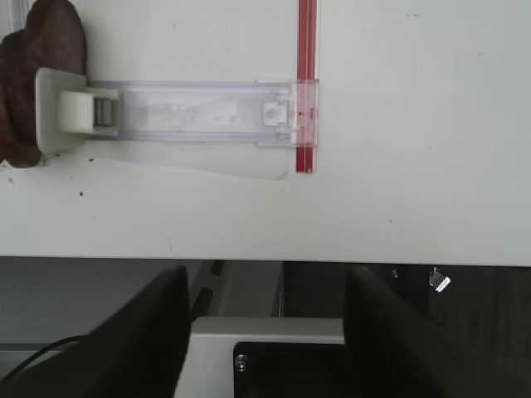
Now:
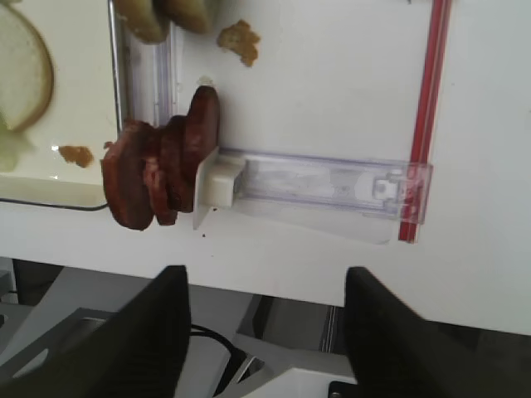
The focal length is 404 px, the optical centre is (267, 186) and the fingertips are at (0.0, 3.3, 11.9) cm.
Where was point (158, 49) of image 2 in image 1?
out of view
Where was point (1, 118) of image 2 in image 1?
out of view
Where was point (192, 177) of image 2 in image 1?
[31, 85]
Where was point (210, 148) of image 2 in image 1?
[66, 68]
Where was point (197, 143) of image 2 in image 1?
[38, 45]
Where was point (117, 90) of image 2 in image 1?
out of view
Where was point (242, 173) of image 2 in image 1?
[114, 105]
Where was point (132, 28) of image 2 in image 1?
out of view
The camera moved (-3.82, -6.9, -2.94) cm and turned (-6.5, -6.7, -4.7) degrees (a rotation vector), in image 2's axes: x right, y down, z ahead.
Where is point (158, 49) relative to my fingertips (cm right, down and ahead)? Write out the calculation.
Match in image 1: out of view, so can't triangulate
Estimated depth: about 25.9 cm
Right of the camera = (x - centre x) * depth / focal length = (158 - 267) * 25.9 / 404 = -7.0 cm
Down from the camera = (y - centre y) * depth / focal length = (49 - 186) * 25.9 / 404 = -8.8 cm
From the fingertips = (right, down, depth) - fingertips = (-7.0, -8.8, 25.9) - (0.0, 3.3, 11.9) = (-7.0, -12.1, 14.0) cm
If I closed now, would that point be between the fingertips? no
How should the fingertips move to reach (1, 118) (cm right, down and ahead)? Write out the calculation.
Match in image 1: out of view, so can't triangulate
Estimated depth: about 27.1 cm
Right of the camera: about -17.7 cm
Down from the camera: about -4.5 cm
From the fingertips = (right, down, depth) - fingertips = (-17.7, -4.5, 27.1) - (0.0, 3.3, 11.9) = (-17.7, -7.8, 15.2) cm
If I closed now, would that point be between the fingertips? no
